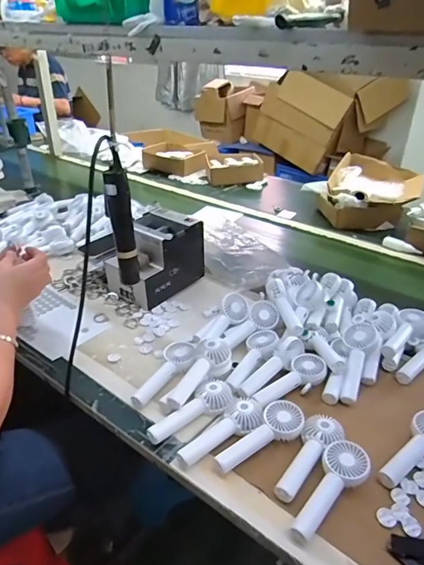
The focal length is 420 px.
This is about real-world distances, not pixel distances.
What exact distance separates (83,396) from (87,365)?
0.220 ft

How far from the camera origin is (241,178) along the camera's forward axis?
5.310 ft

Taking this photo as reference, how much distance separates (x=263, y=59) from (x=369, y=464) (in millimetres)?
648

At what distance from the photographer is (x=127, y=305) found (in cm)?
88.1

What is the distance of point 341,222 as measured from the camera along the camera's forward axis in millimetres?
1284

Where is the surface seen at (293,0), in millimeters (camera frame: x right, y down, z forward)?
(144, -491, 766)

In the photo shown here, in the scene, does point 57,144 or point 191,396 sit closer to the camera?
point 191,396

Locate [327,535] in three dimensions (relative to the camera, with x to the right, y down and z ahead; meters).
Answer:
(0.133, 0.294, 0.470)

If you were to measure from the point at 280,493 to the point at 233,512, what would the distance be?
2.45 inches

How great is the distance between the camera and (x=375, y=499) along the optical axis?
50.5 centimetres

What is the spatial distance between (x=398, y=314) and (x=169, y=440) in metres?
0.477

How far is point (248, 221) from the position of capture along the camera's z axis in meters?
1.351

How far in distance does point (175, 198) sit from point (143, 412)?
1.027 meters

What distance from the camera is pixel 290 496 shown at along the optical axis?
1.625 ft

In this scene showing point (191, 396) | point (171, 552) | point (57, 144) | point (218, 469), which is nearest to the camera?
point (218, 469)

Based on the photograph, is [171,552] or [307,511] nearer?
[307,511]

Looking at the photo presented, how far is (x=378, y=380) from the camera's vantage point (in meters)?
0.689

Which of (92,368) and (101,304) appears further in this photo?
(101,304)

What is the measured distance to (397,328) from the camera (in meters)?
0.739

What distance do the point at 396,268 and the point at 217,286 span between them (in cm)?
50.6

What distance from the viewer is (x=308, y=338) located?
0.745 meters

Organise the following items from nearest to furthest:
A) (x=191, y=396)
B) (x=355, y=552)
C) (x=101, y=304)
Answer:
(x=355, y=552) → (x=191, y=396) → (x=101, y=304)

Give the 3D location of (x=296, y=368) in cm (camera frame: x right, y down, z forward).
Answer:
(13.9, 14.3, 68.7)
